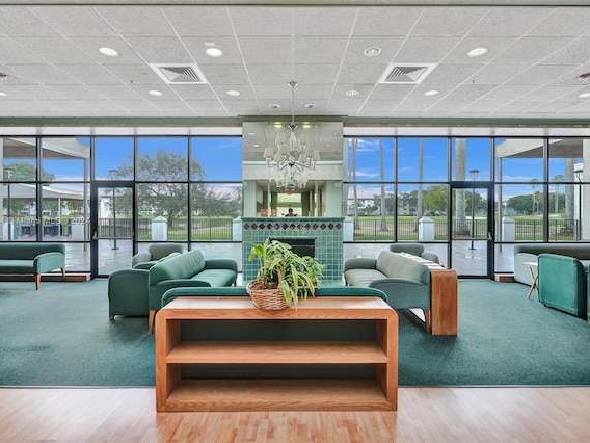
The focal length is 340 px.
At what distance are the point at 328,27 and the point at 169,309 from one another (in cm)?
314

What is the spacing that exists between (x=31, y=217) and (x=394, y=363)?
8.37m

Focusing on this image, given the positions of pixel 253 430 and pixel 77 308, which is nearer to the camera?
pixel 253 430

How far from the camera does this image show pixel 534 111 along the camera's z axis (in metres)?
6.40

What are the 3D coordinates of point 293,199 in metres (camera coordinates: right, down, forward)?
(-0.03, -0.45, 6.77)

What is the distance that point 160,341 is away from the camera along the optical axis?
2275mm

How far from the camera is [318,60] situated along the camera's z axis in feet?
14.0

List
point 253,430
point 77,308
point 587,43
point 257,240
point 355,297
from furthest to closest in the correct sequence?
point 257,240 → point 77,308 → point 587,43 → point 355,297 → point 253,430

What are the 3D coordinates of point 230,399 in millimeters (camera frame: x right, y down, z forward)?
(-456, 1248, 2358)

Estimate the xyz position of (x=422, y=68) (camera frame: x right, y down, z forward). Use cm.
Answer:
(169, -204, 452)

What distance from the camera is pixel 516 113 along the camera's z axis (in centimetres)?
656

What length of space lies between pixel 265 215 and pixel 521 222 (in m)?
5.71

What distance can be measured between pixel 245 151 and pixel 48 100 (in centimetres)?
345

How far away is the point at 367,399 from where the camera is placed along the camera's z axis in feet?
7.79

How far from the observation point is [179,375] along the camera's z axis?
2.55 m

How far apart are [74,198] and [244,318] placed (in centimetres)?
697

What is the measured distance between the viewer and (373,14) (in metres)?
3.31

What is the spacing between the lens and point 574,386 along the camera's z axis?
2.76 metres

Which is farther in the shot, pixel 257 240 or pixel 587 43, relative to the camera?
pixel 257 240

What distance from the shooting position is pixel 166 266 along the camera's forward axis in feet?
13.7

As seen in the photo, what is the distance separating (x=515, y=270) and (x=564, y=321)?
107 inches

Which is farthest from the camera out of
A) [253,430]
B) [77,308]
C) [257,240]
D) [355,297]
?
[257,240]

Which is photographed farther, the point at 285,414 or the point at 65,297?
the point at 65,297
